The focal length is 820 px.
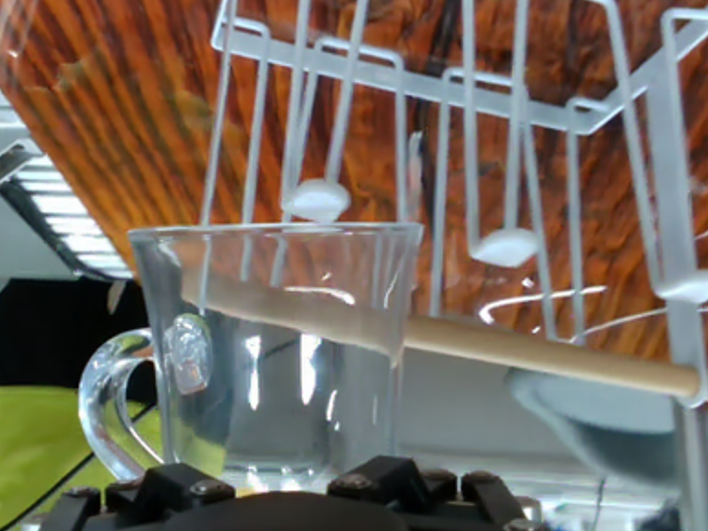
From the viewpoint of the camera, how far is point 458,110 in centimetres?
52.0

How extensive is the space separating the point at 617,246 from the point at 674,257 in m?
0.305

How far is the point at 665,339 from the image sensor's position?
2.489 ft

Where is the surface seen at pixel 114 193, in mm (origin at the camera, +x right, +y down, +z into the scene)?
(-193, -58, 655)

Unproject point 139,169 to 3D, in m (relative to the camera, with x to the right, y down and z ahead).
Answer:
(-0.161, -0.073, 0.613)

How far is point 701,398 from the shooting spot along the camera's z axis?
1.273 ft

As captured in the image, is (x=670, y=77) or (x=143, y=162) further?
(x=143, y=162)

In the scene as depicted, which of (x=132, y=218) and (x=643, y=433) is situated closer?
(x=132, y=218)

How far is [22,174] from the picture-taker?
636mm

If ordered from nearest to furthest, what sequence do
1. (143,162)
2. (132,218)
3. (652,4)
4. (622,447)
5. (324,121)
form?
(652,4) < (324,121) < (143,162) < (132,218) < (622,447)

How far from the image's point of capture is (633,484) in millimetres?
1435

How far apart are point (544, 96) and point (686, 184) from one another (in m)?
0.128

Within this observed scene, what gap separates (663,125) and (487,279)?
341 millimetres

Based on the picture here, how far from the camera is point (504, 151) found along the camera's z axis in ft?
1.850

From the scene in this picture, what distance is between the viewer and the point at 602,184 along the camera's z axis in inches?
23.44

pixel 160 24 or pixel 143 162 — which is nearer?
pixel 160 24

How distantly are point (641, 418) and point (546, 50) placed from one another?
3.540 ft

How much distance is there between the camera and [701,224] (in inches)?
25.46

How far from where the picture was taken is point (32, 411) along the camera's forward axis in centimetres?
127.4

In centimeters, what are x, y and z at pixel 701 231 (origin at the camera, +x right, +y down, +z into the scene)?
(26.5, -2.6, 66.0)

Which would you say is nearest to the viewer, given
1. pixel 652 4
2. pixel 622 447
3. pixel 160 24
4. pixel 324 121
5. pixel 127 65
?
pixel 652 4

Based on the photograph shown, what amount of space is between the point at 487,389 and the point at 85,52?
1.718 metres

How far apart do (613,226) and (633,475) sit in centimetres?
89.8
